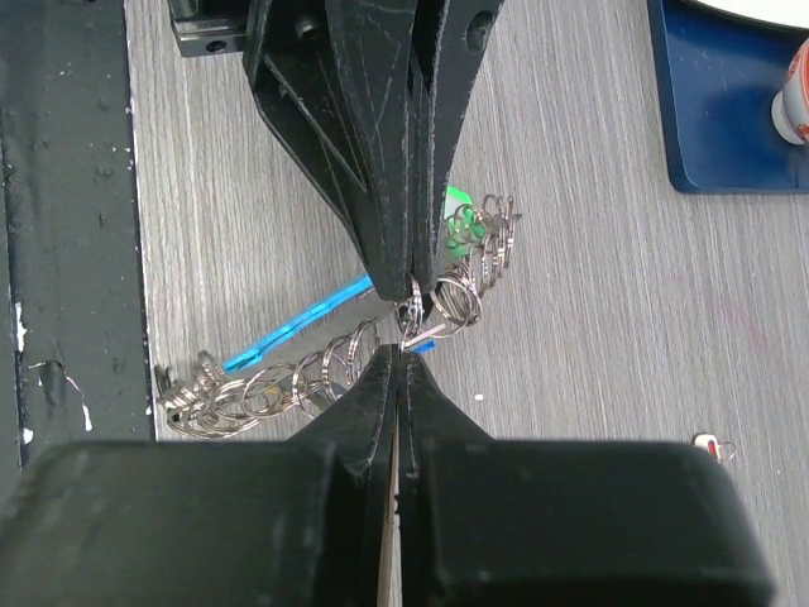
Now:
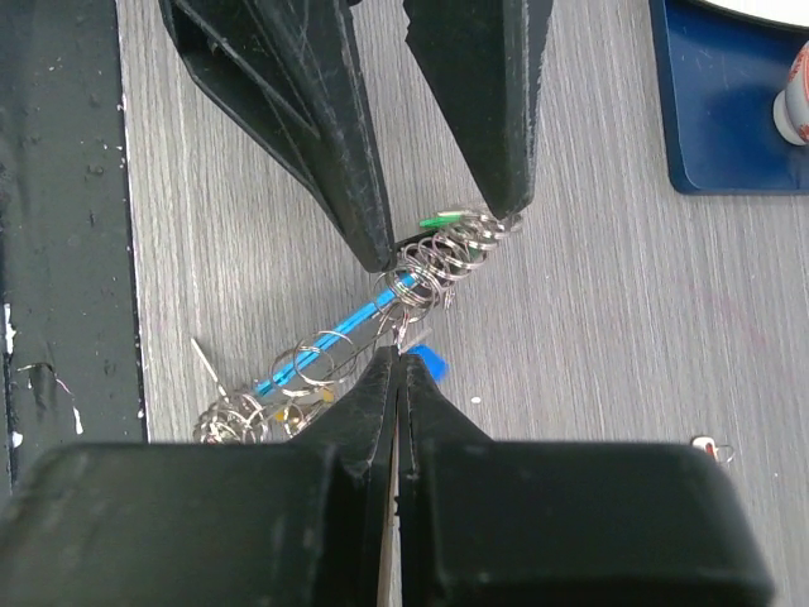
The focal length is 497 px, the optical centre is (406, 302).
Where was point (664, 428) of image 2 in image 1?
[666, 425]
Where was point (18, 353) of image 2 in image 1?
[28, 351]
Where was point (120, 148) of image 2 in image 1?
[128, 150]
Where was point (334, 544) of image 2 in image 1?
on the gripper
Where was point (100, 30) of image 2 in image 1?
[109, 36]
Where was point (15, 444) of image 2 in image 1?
[26, 440]
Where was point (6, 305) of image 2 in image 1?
[18, 304]
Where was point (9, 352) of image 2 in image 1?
[20, 350]
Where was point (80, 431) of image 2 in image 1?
[89, 428]
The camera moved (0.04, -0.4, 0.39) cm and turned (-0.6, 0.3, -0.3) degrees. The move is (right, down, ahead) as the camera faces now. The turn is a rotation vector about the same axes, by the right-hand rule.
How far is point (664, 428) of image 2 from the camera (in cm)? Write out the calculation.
In image 1: (666, 425)
Lens distortion: small
Corrected for the turn = (666, 425) rotated by (0.6, -0.3, 0.3) degrees = (661, 421)
Parallax in y = 421 - 428 = -7 px, too small to triangulate
Depth: about 35.0 cm
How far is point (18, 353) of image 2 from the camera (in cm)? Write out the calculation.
In image 1: (28, 351)
Lens distortion: small
Corrected for the turn = (28, 351) rotated by (0.6, -0.3, 0.3) degrees = (24, 344)
Parallax in y = 344 - 353 = -9 px, too small to triangulate
Depth: about 24.7 cm
